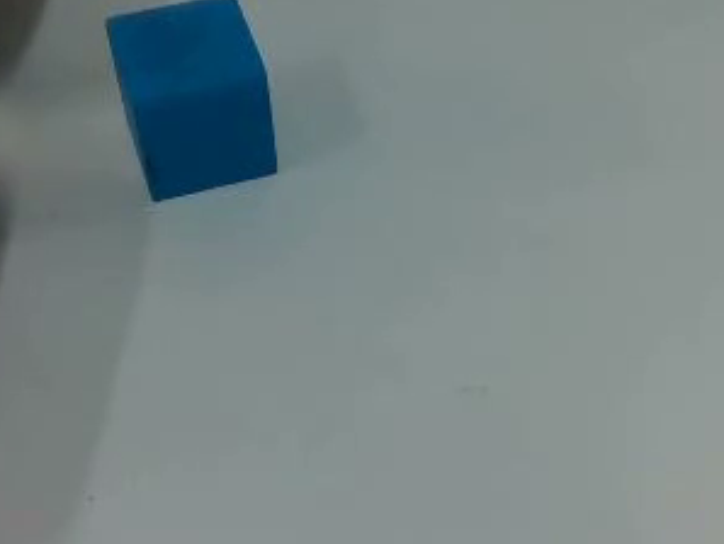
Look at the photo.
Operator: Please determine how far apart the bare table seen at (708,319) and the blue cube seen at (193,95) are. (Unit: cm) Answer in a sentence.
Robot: Between the bare table and the blue cube, the distance is 19.3 cm.
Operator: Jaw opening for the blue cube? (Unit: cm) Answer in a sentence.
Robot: The breadth of the blue cube is about 5.0 cm.
